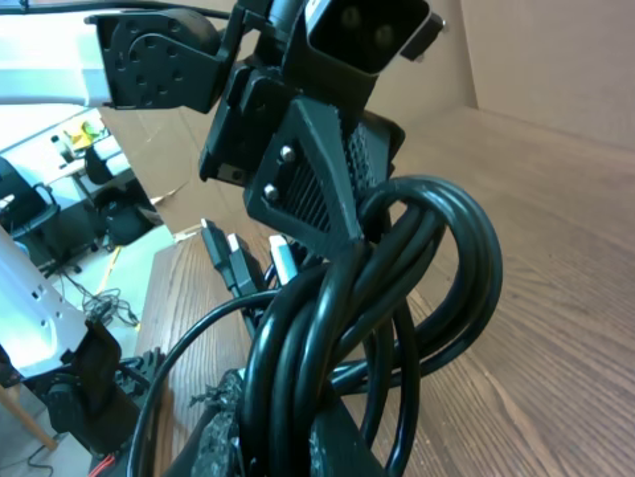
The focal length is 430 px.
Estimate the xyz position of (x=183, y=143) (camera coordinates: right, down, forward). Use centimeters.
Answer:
(-28.4, -20.0, 88.9)

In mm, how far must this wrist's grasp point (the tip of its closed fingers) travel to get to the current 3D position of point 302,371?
15

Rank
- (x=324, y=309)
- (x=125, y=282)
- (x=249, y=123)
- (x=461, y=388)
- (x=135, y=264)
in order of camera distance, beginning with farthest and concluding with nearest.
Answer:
(x=135, y=264) > (x=125, y=282) > (x=461, y=388) > (x=249, y=123) > (x=324, y=309)

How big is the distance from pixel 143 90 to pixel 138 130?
66.1 cm

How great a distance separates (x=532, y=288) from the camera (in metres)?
0.49

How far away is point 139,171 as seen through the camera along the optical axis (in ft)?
2.92

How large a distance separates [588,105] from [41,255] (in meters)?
3.57

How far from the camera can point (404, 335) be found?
0.12 meters

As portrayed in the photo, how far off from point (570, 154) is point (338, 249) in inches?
26.44

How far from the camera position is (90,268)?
3.09 meters

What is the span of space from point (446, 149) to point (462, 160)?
0.250 feet

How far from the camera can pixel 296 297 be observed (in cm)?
9.3

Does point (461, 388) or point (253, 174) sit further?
point (461, 388)

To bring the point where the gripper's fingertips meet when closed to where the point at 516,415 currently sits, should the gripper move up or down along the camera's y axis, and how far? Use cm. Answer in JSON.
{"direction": "down", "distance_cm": 11.8}

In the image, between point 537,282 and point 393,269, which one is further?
point 537,282

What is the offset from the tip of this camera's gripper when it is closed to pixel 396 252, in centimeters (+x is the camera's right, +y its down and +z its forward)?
(2.5, -3.1, 1.3)

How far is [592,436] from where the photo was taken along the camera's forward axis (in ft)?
1.14

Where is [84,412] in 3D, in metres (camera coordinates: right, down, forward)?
(-0.230, 0.171, 0.407)

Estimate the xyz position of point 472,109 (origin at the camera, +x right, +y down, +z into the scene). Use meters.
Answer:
(0.354, -0.295, 1.000)

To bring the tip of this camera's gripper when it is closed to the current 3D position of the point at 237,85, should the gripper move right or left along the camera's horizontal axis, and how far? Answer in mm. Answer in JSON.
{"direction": "left", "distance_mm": 32}

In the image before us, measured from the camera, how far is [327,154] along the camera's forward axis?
175 millimetres

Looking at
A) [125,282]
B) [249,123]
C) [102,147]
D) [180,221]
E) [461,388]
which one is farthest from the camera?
[102,147]

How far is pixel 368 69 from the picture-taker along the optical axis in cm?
20.3

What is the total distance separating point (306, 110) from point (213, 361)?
18.52 inches

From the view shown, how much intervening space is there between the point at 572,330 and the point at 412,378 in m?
0.38

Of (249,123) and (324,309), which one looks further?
(249,123)

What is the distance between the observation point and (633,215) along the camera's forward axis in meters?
0.54
